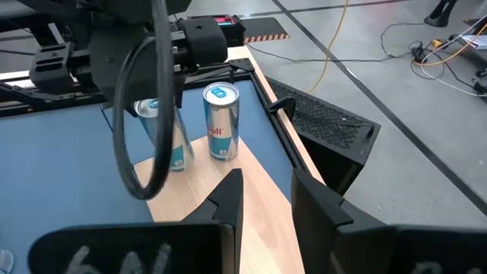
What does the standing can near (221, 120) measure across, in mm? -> 48mm
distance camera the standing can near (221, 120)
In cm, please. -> 36.2cm
